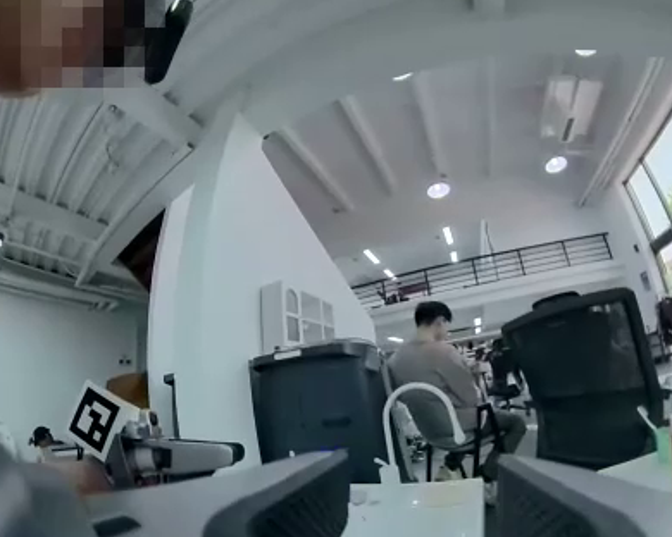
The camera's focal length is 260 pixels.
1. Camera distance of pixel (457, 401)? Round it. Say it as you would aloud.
one hundred four centimetres
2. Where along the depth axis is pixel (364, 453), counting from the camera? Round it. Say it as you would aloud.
eighty-six centimetres
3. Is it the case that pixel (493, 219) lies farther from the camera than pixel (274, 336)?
yes
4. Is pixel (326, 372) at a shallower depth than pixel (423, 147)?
yes
